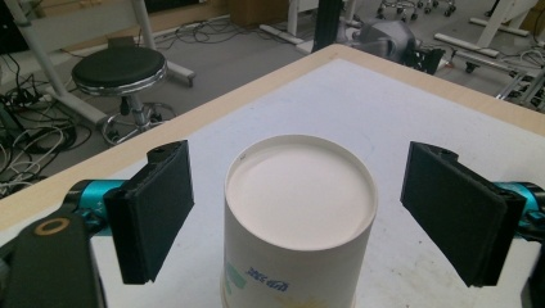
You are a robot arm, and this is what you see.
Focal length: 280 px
- Please give distance of the spot at (492, 164) from the spot at (363, 17). (in centimeters) Just the number.
= 281.1
- How far does the camera sit from the spot at (423, 94)? (in centimeters) Just the number.
= 49.7
- The spot at (393, 223) is how far from the camera? (in centimeters) Just the number.
= 29.5
- the spot at (379, 154) or the spot at (396, 107) nearer to camera
= spot at (379, 154)
- Can you tell me which is farther away, the spot at (516, 276) or the spot at (363, 17)?
= spot at (363, 17)
- how far away is the spot at (492, 164) from the camera in this shot
(in centimeters) Just the number.
= 36.7
- How far apart are the spot at (423, 94) and the spot at (393, 223) in real space, point to point? (in centimeters) Just the number.
= 30.6
